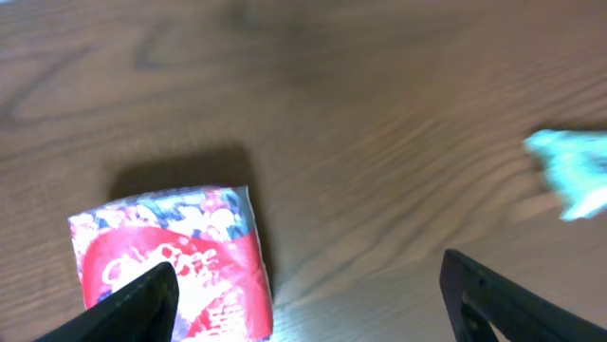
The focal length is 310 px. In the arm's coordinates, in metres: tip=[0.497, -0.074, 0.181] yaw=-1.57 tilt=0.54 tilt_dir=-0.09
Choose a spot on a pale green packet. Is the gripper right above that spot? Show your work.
Pale green packet: at (570, 150)
Going straight down, the gripper lands at: (290, 230)
Error right in the image ≈ 0.255 m
Error up in the image ≈ 0.073 m
Image right, in the arm's axes = (cos(yaw), sin(yaw)) = (cos(-1.57), sin(-1.57)) = (0.001, -1.000)
Image up, in the arm's axes = (-sin(yaw), cos(yaw)) = (1.000, 0.001)
Move = error right * image right + error up * image up = 0.255 * (0.001, -1.000) + 0.073 * (1.000, 0.001) = (0.073, -0.255) m
Goal = tip + move = (0.497, -0.074) + (0.073, -0.255) = (0.570, -0.329) m
Length of the move = sqrt(0.073^2 + (-0.255)^2) = 0.265 m
Lined up (within 0.02 m)? 0.265 >= 0.02, so no
